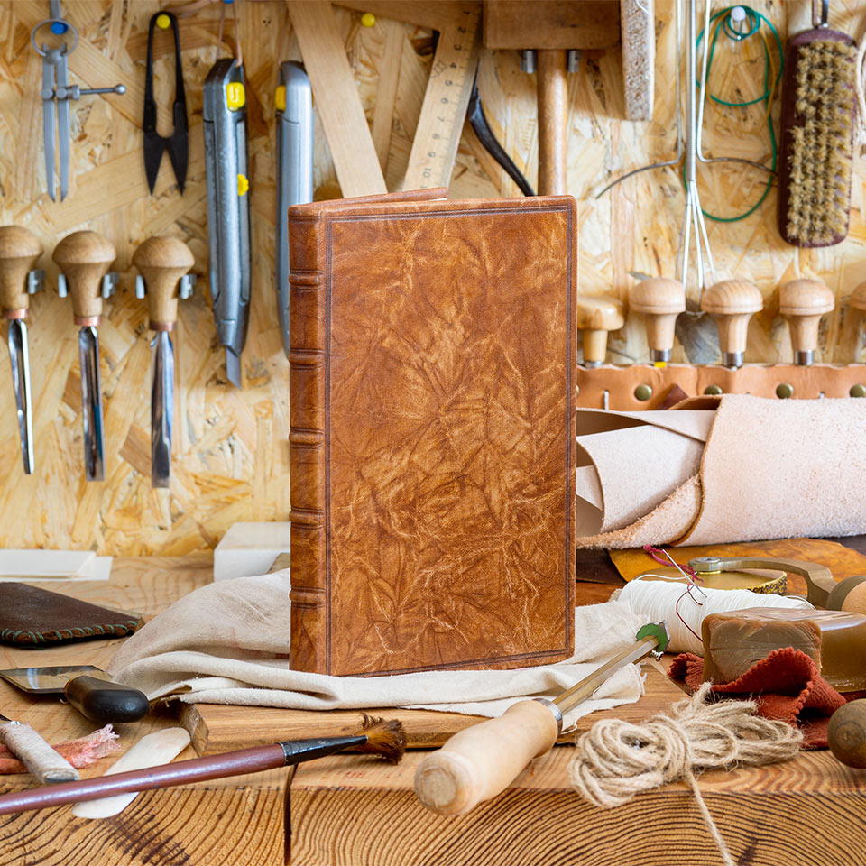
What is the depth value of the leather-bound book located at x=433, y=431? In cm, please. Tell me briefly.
70.3 centimetres from the camera.

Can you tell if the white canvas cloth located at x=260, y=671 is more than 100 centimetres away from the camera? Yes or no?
no

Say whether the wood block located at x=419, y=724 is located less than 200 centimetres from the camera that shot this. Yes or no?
yes

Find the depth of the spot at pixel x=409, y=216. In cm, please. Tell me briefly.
68.7 centimetres or so.

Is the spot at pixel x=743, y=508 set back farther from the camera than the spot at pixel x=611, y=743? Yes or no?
yes

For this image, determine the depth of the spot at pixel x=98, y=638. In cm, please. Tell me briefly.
Approximately 84.3 centimetres.

